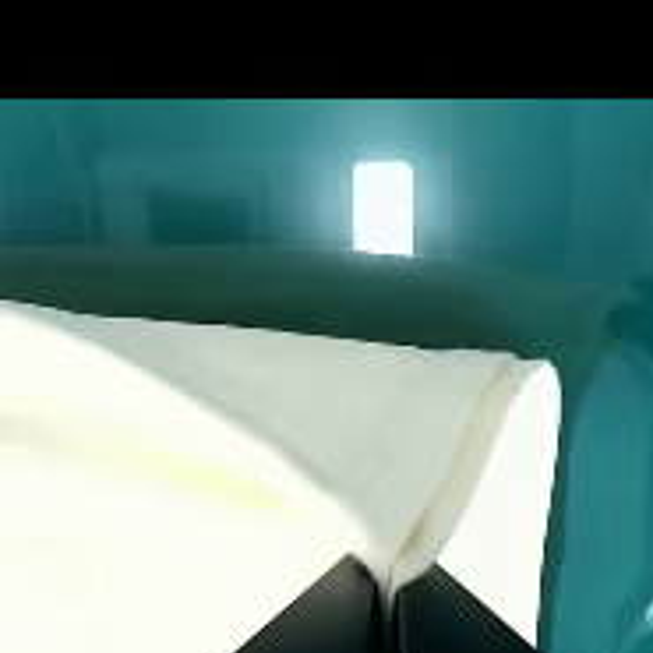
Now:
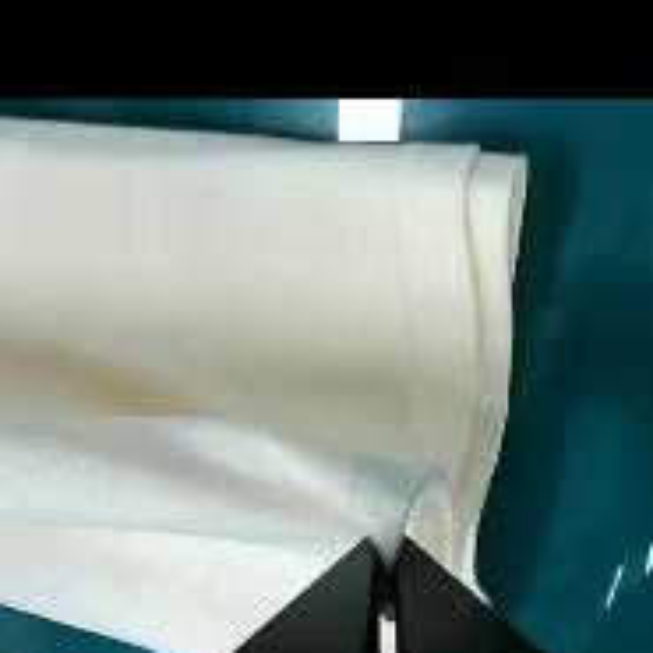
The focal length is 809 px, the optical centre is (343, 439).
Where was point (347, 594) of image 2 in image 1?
on the gripper
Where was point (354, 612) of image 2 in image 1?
on the gripper
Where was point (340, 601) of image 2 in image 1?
on the gripper
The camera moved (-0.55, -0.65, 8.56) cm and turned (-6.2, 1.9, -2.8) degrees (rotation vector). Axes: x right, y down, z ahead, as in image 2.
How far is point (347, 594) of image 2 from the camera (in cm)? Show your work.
Match in image 1: it moves with the camera, so can't triangulate
Estimated depth: about 13.5 cm
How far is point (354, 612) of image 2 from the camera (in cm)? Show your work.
Match in image 1: it moves with the camera, so can't triangulate
Estimated depth: about 12.8 cm
